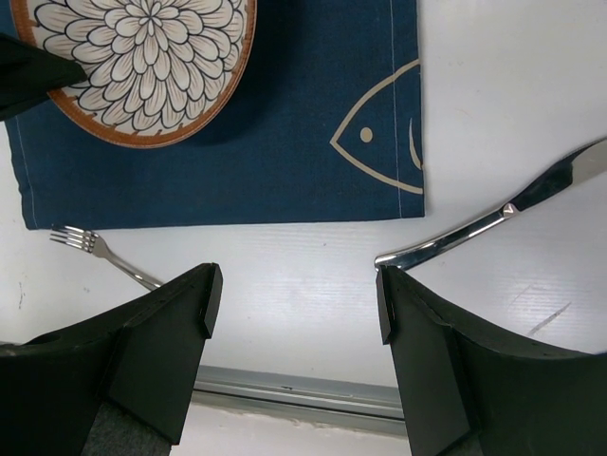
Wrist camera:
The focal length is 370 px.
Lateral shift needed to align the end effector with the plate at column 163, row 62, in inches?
4.7 to the left

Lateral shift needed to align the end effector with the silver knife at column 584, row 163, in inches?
7.6 to the right

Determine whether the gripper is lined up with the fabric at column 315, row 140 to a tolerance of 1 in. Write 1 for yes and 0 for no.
0

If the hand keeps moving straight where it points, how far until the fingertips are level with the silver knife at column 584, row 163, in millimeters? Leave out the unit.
116

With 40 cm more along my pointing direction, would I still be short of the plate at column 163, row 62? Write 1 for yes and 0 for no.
0

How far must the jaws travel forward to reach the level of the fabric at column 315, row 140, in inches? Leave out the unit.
6.8

